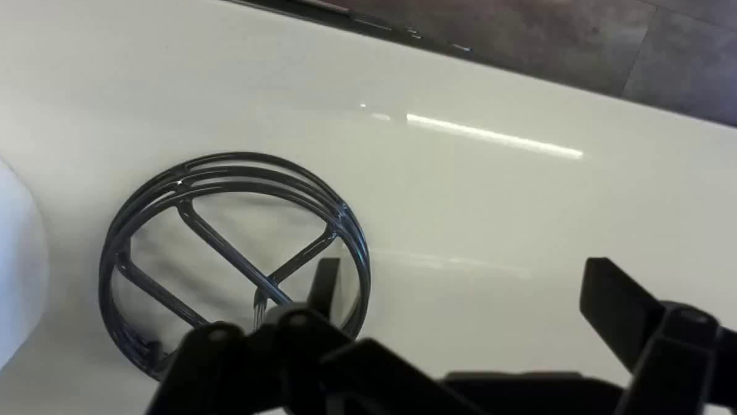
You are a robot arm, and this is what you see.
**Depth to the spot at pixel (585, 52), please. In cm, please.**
Approximately 124.3 cm

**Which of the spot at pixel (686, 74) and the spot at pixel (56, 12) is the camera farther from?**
The spot at pixel (686, 74)

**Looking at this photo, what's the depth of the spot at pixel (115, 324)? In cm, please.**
Approximately 28.0 cm

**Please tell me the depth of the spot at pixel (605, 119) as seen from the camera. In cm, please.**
Approximately 29.9 cm

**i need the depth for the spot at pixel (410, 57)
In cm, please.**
Approximately 26.0 cm

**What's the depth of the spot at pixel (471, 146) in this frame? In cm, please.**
Approximately 28.9 cm

